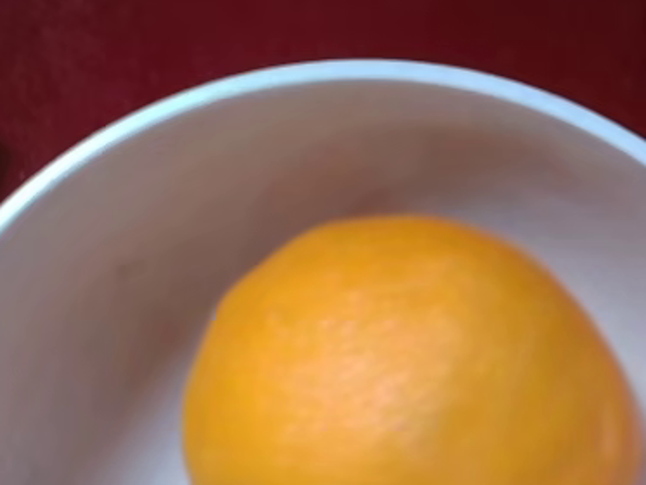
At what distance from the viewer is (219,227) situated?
18.8 cm

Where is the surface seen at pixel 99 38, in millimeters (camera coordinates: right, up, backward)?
(-48, 44, -232)

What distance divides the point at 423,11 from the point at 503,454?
0.363 ft

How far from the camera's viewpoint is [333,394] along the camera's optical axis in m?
0.158

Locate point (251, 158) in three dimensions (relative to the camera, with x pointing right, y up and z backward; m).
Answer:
(-0.012, 0.014, -0.174)

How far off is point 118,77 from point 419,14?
6.7cm

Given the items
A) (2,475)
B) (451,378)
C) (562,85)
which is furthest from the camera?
(562,85)

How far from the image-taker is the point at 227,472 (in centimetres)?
16.8

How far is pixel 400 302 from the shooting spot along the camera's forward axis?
0.529 feet

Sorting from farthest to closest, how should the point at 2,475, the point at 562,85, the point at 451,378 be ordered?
the point at 562,85, the point at 2,475, the point at 451,378

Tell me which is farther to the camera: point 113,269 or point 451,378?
point 113,269

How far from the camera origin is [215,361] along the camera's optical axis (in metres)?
0.174

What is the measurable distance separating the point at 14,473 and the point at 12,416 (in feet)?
0.035

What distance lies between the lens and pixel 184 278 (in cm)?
19.5

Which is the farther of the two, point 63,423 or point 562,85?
point 562,85

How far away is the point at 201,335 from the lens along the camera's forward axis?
207 mm

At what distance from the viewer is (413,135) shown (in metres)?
0.171

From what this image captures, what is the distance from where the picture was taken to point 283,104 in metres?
0.161

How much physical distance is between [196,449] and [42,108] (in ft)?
0.306

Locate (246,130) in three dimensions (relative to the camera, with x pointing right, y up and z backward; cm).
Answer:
(-1.2, 1.7, -16.6)

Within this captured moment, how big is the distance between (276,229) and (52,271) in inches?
1.68

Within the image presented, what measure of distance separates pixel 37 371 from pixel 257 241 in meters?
0.045
